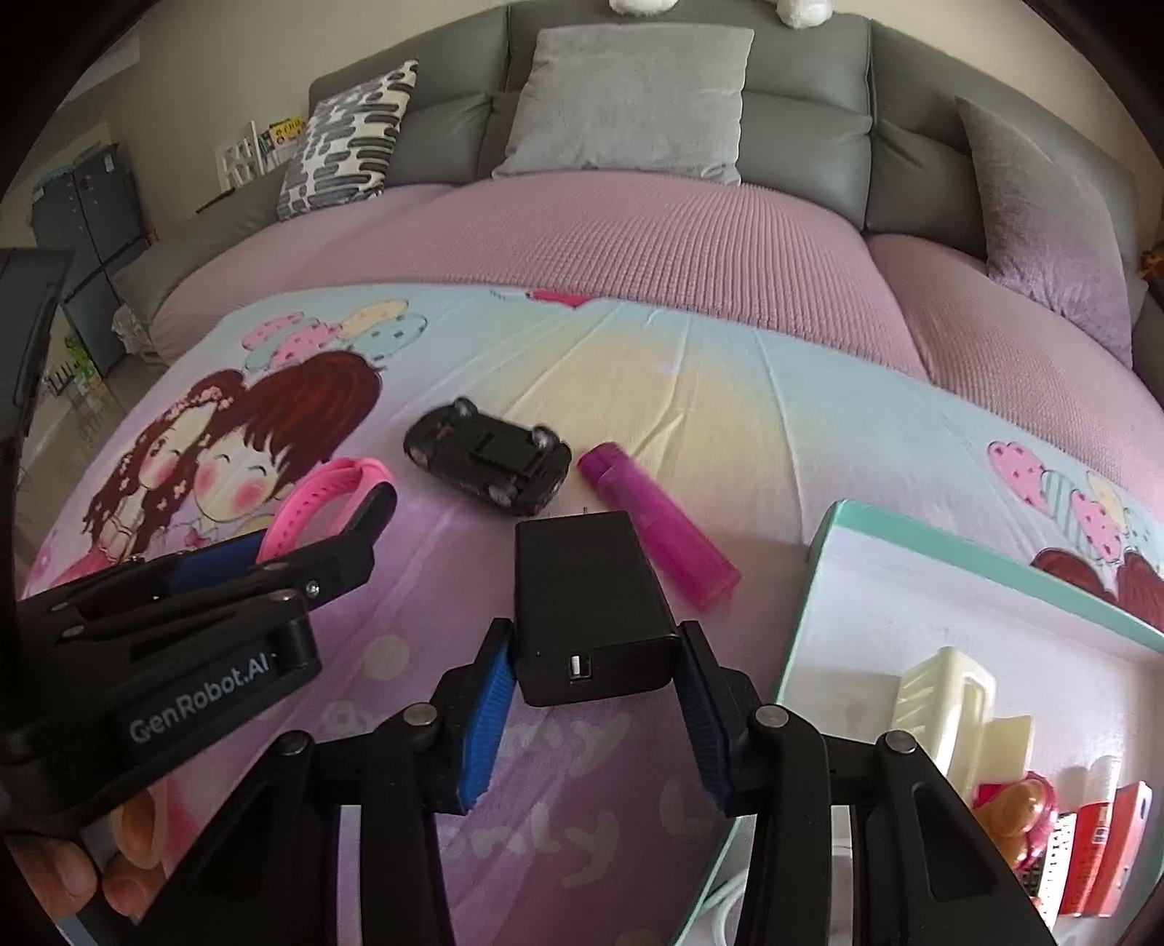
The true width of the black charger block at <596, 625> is 4.0cm.
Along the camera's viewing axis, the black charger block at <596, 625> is 11.1cm out.
